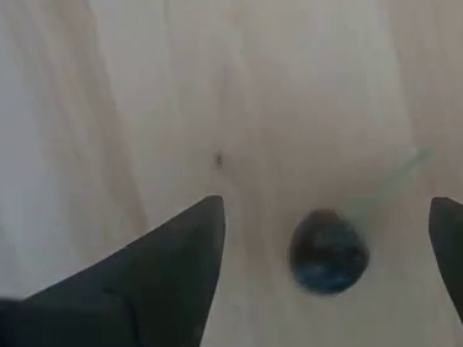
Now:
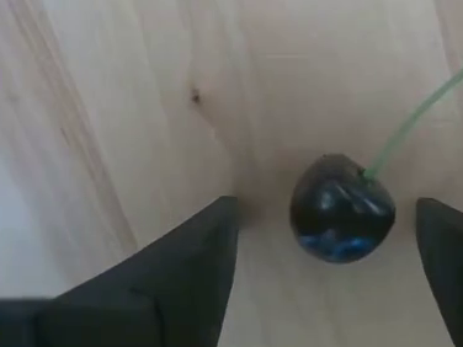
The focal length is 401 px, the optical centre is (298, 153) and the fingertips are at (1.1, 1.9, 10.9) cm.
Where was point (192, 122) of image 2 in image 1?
[215, 179]
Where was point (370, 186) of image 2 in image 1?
[351, 236]
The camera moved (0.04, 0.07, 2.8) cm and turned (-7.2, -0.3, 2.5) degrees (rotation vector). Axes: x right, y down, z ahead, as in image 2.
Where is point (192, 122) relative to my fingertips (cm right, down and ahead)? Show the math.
Match in image 1: (215, 179)
Lens distortion: small
With the camera's turn undone = (215, 179) rotated by (7.2, 0.3, -2.5) degrees = (217, 132)
Shift in x = 217 - 192 = 25 px
Pixels from centre = 217 - 298 = -81 px
Depth = (focal length * move right - pixels from centre * move ahead) / shift = (401 * 0.04 - (-81) * 2.8) / 25 = (16.04 - (-226.8)) / 25 = 242.84 / 25 = 9.7 cm
Right of the camera = (x - centre x) * depth / focal length = (192 - 298) * 9.7 / 401 = -2.6 cm
Down from the camera = (y - centre y) * depth / focal length = (122 - 153) * 9.7 / 401 = -0.7 cm
From the fingertips = (right, down, depth) - fingertips = (-2.6, -0.7, 9.7) - (1.1, 1.9, 10.9) = (-3.7, -2.6, -1.2) cm
Between the fingers? no
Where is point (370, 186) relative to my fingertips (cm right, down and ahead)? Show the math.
Match in image 1: (351, 236)
Lens distortion: small
With the camera's turn undone = (351, 236) rotated by (7.2, 0.3, -2.5) degrees = (355, 182)
Shift in x = 355 - 370 = -15 px
Pixels from centre = 355 - 298 = 57 px
Depth = (focal length * move right - pixels from centre * move ahead) / shift = (401 * 0.04 - 57 * 2.8) / (-15) = (16.04 - 159.6) / (-15) = -143.56 / (-15) = 9.6 cm
Right of the camera = (x - centre x) * depth / focal length = (370 - 298) * 9.6 / 401 = 1.7 cm
Down from the camera = (y - centre y) * depth / focal length = (186 - 153) * 9.6 / 401 = 0.8 cm
From the fingertips = (right, down, depth) - fingertips = (1.7, 0.8, 9.6) - (1.1, 1.9, 10.9) = (0.6, -1.1, -1.3) cm
Between the fingers? maybe
